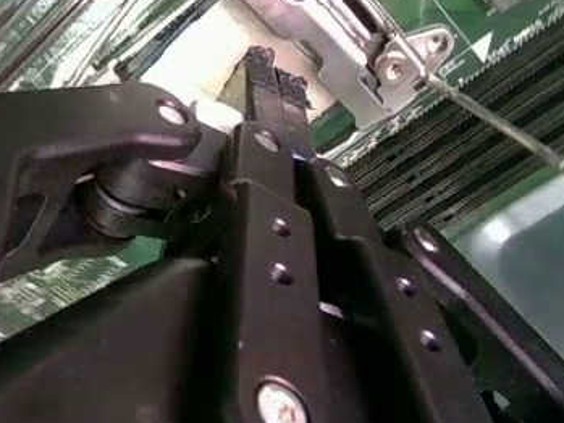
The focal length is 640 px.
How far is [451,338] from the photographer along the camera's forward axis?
0.092 metres

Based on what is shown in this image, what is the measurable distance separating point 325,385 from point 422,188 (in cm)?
14.0

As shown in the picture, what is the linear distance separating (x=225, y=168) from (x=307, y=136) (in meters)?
0.031

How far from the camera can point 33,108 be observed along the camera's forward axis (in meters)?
0.090

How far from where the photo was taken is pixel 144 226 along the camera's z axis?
0.109 metres

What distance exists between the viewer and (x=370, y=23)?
0.541ft

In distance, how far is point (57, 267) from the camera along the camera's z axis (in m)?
0.217

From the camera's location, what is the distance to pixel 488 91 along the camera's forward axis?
18.2 centimetres

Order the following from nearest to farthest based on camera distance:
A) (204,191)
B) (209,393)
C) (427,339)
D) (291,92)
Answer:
1. (209,393)
2. (427,339)
3. (204,191)
4. (291,92)

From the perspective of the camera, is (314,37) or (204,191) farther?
(314,37)

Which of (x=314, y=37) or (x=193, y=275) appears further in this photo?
(x=314, y=37)

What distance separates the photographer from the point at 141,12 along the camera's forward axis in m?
0.161

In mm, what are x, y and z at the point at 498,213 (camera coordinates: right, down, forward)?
(68, 0, 214)

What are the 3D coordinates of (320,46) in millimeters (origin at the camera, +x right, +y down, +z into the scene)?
(9, -41, 156)

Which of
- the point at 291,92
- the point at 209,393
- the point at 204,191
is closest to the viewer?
the point at 209,393

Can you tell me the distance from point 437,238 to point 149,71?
8.6cm

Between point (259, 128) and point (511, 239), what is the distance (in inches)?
4.63

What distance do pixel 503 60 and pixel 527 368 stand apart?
0.102 meters

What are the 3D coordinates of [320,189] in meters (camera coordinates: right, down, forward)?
(0.007, -0.004, 0.117)

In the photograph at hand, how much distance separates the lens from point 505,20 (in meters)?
0.173

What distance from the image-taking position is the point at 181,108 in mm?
113
